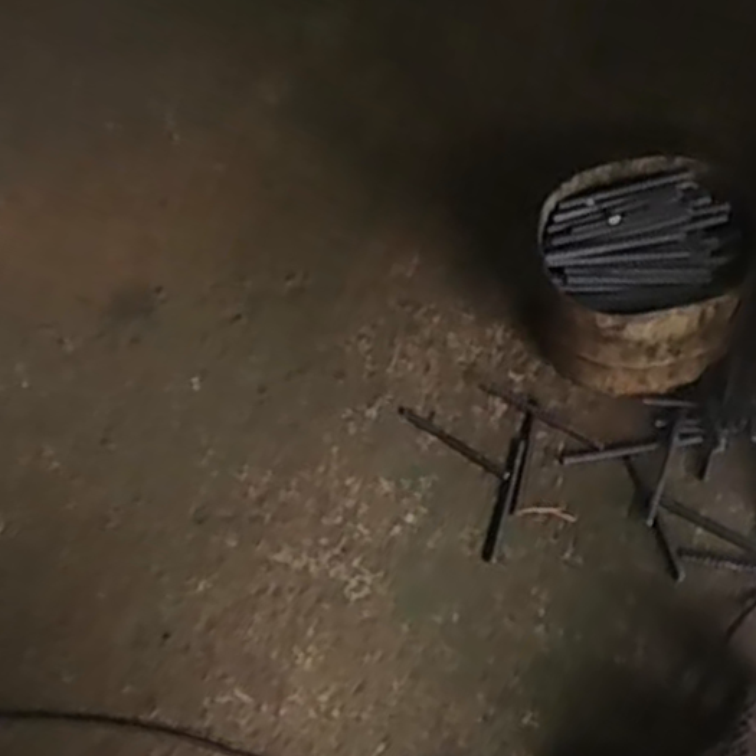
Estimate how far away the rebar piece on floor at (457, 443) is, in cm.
133.8
